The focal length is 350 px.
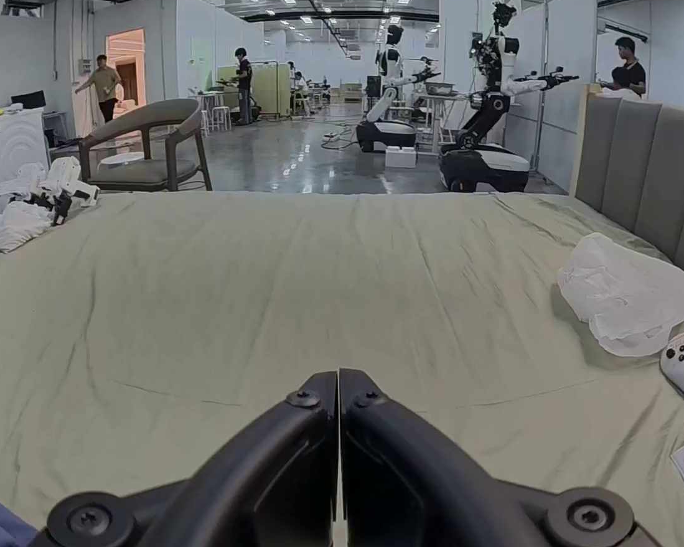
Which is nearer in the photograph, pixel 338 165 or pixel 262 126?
pixel 338 165

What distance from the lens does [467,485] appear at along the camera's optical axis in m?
0.059

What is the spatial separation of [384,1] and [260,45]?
287.5 cm

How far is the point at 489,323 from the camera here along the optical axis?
0.485m

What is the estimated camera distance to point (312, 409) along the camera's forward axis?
8.6 centimetres

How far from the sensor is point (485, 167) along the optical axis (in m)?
2.340

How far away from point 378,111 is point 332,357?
394.6 centimetres

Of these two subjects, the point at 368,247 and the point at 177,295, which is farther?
the point at 368,247

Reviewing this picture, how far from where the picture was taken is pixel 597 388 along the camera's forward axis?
356 mm

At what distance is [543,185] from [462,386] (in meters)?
3.094

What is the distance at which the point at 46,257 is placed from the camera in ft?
2.056

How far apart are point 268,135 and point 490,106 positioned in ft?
12.968

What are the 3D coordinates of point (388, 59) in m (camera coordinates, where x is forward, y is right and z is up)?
(3.412, 0.525, 2.361)

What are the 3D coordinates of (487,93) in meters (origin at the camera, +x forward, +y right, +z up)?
(2.285, 1.110, 1.334)

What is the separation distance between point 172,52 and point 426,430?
299.11 inches

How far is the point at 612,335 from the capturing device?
0.392m

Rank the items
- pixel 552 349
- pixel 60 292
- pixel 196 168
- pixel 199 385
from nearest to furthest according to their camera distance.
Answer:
1. pixel 199 385
2. pixel 552 349
3. pixel 60 292
4. pixel 196 168

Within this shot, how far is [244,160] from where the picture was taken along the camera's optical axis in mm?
3883

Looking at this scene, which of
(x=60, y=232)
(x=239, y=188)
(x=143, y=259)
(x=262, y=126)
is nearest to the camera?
(x=143, y=259)

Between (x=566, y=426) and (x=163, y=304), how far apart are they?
0.569 m

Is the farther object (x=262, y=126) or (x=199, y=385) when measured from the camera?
(x=262, y=126)

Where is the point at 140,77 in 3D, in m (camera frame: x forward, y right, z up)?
(5.689, -4.187, 3.847)

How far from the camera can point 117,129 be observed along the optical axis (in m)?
1.512
